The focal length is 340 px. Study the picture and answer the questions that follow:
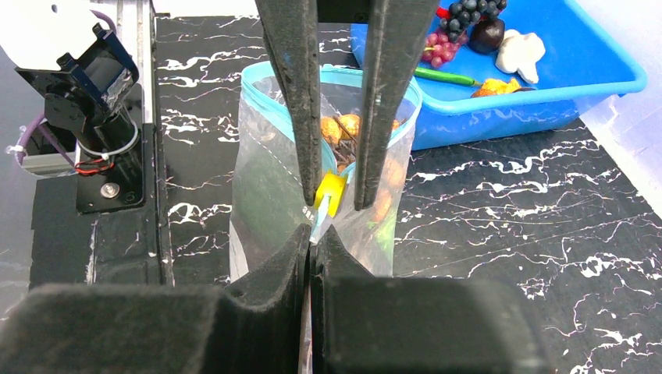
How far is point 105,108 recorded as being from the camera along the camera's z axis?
0.33 metres

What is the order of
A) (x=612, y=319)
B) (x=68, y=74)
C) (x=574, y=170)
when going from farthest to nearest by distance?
1. (x=574, y=170)
2. (x=612, y=319)
3. (x=68, y=74)

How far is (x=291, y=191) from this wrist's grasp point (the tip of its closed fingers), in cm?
3.6

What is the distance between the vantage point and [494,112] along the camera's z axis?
1.453ft

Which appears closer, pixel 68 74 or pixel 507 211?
pixel 68 74

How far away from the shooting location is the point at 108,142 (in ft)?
1.28

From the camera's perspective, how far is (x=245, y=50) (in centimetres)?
55.6

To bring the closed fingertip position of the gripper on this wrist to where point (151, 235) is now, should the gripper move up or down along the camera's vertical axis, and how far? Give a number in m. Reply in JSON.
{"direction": "down", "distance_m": 0.034}

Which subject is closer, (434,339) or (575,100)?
(434,339)

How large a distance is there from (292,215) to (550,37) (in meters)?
0.65

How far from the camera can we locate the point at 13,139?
408 millimetres

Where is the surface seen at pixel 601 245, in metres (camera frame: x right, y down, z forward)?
(0.384, 0.078, 0.476)

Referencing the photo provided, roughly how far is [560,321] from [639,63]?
0.45 meters

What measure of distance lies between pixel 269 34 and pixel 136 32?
0.57 metres

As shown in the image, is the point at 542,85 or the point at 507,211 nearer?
the point at 507,211

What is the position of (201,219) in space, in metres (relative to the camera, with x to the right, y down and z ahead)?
(-0.153, 0.034, 0.397)

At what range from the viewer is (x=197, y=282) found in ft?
1.18

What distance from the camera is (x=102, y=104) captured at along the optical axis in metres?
0.32

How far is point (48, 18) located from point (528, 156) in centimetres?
61.6

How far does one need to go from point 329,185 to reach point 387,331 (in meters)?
0.09

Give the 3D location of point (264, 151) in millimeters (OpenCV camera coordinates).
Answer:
(-37, -21, 185)

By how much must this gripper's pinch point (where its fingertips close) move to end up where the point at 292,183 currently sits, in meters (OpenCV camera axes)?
(-0.012, -0.021, 0.028)

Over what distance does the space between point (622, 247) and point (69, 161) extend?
0.75 m

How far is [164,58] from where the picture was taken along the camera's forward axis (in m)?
0.52

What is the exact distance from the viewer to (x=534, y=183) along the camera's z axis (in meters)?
0.51

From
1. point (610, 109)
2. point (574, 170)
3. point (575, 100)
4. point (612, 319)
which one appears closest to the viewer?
point (612, 319)

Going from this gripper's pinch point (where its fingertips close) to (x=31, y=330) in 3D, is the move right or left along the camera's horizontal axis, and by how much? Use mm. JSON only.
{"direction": "left", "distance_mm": 20}
